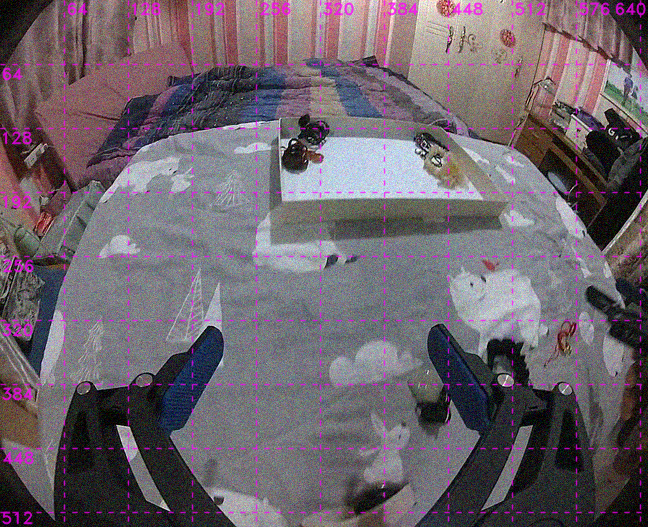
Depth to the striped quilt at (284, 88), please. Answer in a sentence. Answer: Its depth is about 127.7 centimetres.
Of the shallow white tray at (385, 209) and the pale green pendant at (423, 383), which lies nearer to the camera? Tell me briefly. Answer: the pale green pendant
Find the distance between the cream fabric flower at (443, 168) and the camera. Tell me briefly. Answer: Depth: 34.9 centimetres.
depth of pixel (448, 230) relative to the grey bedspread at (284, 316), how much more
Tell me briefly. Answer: Looks like 7.7 centimetres.
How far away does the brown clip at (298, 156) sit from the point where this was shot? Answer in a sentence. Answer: Its depth is about 34.3 centimetres.
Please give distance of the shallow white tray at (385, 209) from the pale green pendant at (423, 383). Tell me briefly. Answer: Close to 19.2 centimetres.
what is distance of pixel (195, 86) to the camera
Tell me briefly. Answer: Maybe 120.9 centimetres.
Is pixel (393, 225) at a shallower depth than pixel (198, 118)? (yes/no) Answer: yes
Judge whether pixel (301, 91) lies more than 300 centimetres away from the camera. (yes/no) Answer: no
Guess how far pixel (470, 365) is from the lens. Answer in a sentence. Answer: It's roughly 7.5 centimetres from the lens.
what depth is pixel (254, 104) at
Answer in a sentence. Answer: Pixel (254, 104) sits about 108.4 centimetres away.
